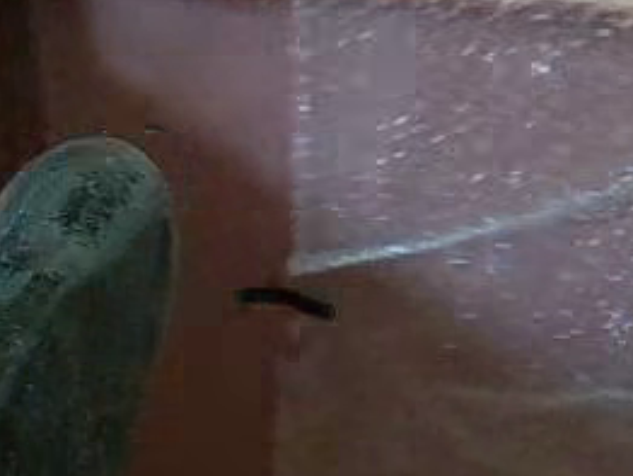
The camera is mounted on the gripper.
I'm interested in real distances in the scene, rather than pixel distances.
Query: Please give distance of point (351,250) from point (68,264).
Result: 0.44 meters.
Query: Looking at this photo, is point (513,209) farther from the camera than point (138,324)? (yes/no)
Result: Yes.
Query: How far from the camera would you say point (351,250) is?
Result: 0.52 meters.
